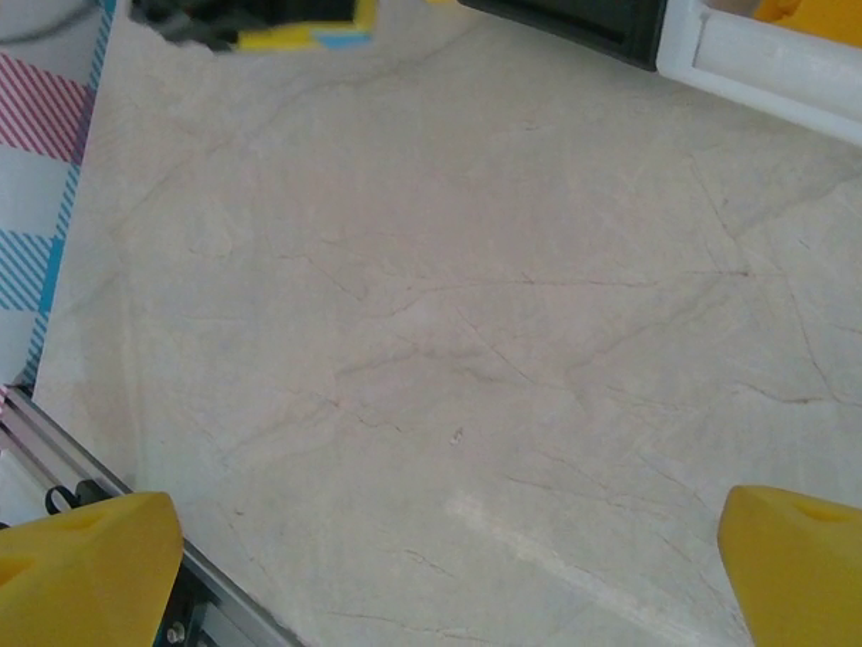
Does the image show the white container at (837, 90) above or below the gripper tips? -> The white container at (837, 90) appears above the gripper tips in the image.
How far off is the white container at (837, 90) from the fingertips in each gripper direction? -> I'd say 12.7cm right, 5.7cm up and 12.4cm forward.
